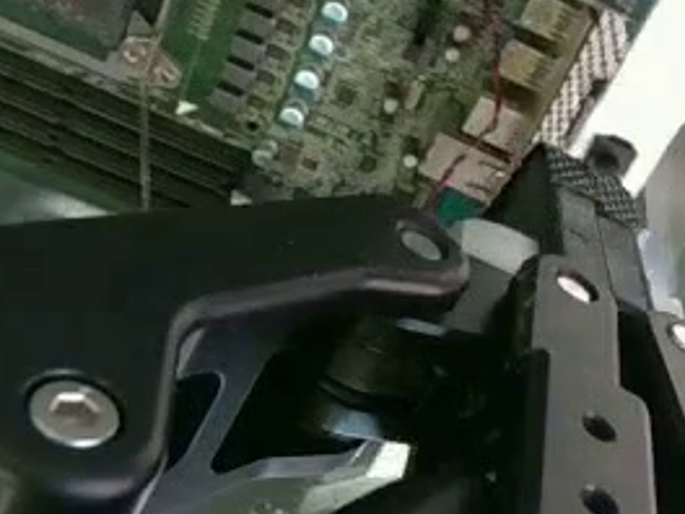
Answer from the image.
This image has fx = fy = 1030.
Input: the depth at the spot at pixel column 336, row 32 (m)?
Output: I'd estimate 0.351 meters.
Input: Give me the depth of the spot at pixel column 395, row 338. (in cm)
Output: It's about 11.1 centimeters away.
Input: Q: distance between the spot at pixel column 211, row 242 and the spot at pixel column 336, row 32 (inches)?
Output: 10.2 inches or so.
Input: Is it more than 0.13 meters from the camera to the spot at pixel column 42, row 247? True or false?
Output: false
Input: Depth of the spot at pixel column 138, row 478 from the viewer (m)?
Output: Roughly 0.074 meters from the viewpoint.
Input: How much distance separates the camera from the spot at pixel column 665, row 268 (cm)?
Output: The camera is 39.0 centimeters from the spot at pixel column 665, row 268.
